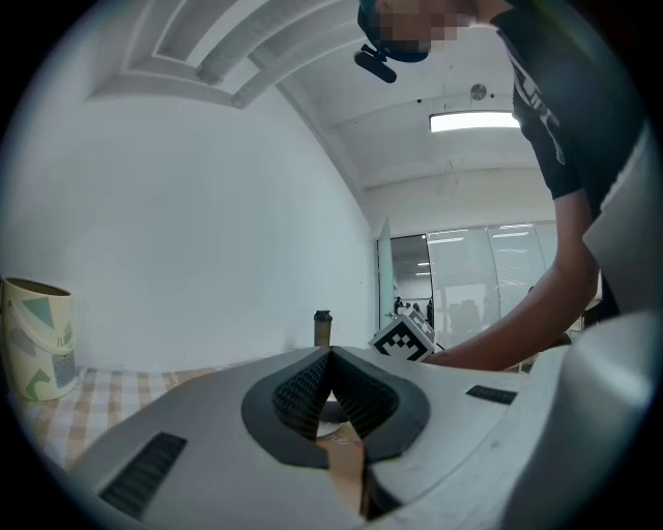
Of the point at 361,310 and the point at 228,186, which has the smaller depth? The point at 228,186.
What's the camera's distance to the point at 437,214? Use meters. 2.70 m.
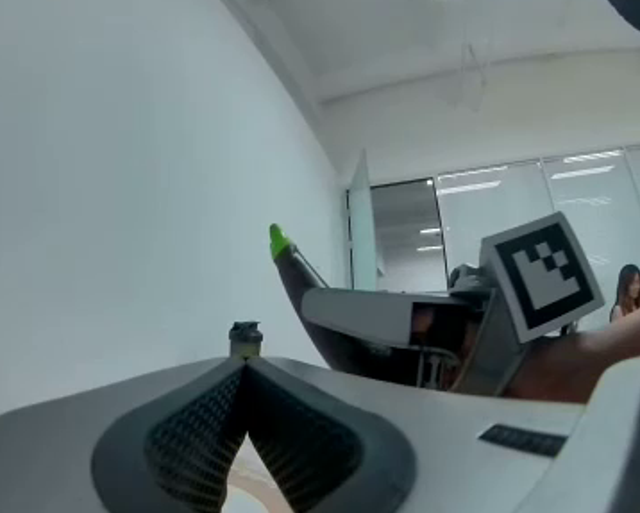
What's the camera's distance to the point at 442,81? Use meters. 2.00 m.
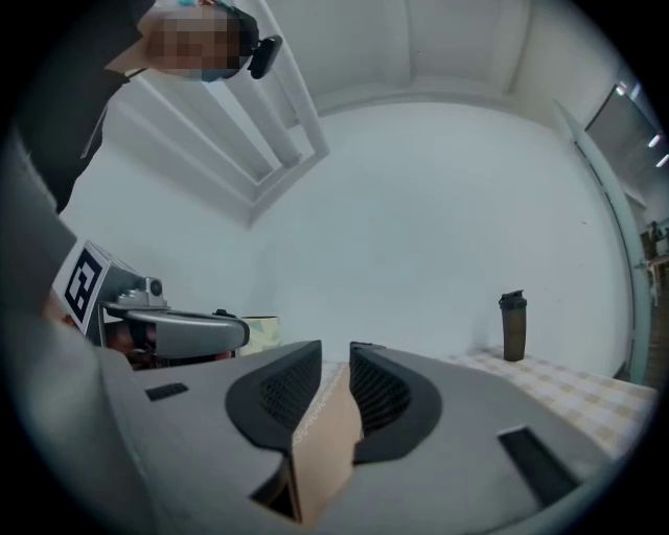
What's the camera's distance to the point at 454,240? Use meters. 0.56 m.
